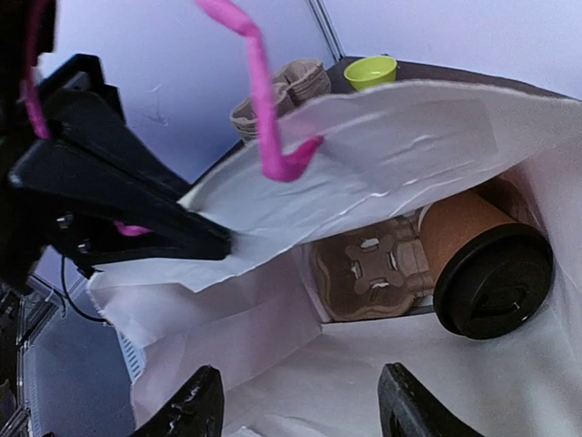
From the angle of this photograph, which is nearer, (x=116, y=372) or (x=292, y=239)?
(x=292, y=239)

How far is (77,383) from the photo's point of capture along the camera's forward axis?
0.43 m

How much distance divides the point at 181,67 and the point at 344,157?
0.66 m

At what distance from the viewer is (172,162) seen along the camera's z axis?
0.69m

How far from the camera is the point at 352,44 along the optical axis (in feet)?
2.49

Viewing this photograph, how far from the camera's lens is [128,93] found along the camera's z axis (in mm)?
555

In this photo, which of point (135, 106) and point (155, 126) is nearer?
point (135, 106)

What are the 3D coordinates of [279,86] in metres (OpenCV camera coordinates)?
(-0.030, -0.248, 0.555)

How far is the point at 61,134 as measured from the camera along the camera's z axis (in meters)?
0.08

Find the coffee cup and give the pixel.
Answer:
(464, 228)

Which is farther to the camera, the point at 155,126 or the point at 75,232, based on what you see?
the point at 155,126

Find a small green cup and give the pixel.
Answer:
(371, 71)

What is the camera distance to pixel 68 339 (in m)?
0.52

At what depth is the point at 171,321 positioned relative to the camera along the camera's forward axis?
15.8cm

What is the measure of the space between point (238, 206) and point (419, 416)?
0.263 feet

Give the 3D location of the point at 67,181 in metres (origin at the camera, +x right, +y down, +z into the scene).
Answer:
(-0.072, -0.011, 0.078)

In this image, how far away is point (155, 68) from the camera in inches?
22.35

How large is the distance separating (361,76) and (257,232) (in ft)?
2.03

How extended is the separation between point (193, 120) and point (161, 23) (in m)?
0.24
